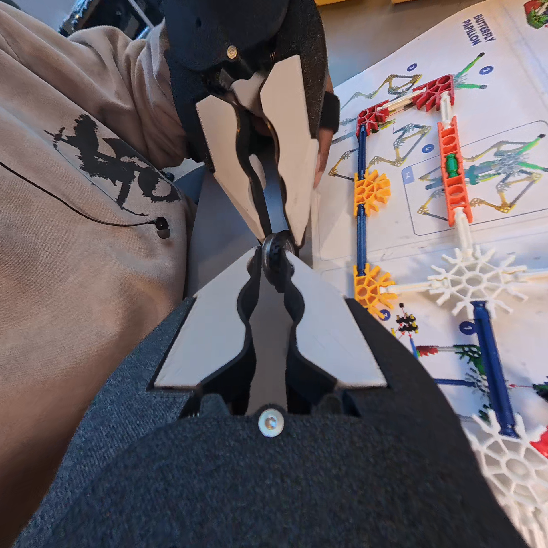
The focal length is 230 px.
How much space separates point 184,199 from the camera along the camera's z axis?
0.30 m

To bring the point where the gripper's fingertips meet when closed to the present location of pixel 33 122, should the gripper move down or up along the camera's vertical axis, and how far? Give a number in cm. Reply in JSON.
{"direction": "up", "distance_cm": 11.5}

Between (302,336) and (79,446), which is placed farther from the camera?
(302,336)

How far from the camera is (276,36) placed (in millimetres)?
122

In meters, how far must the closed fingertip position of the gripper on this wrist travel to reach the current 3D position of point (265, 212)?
0.03

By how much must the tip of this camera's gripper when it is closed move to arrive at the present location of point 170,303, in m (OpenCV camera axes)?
(-0.097, 0.042, 0.065)

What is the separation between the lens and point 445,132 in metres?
0.15

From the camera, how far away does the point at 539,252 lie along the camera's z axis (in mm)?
111

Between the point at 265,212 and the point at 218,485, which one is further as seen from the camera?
the point at 265,212

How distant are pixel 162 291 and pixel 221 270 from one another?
0.188 ft

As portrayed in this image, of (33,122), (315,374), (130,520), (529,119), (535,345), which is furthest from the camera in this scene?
(33,122)

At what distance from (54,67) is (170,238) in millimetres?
207

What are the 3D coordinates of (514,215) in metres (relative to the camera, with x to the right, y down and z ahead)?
(0.126, -0.031, 0.121)

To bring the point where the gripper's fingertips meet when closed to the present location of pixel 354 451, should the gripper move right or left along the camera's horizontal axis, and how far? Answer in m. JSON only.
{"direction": "right", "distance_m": 0.017}

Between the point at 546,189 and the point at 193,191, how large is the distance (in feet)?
1.46

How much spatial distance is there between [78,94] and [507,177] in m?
0.39

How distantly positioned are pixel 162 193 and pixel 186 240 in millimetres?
59

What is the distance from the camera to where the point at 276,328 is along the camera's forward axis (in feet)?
0.57

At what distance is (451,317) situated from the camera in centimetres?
12.1

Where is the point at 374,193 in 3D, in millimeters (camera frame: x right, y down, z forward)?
(70, -56, 161)

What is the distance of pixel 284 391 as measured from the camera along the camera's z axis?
0.15 meters

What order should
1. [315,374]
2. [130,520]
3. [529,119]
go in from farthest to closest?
[529,119] > [315,374] > [130,520]

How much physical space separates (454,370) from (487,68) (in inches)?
7.66

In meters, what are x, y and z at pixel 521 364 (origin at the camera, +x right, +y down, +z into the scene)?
(0.111, 0.040, 0.103)

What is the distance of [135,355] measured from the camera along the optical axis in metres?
0.07

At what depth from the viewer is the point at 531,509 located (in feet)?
0.27

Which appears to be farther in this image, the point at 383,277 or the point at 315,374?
the point at 383,277
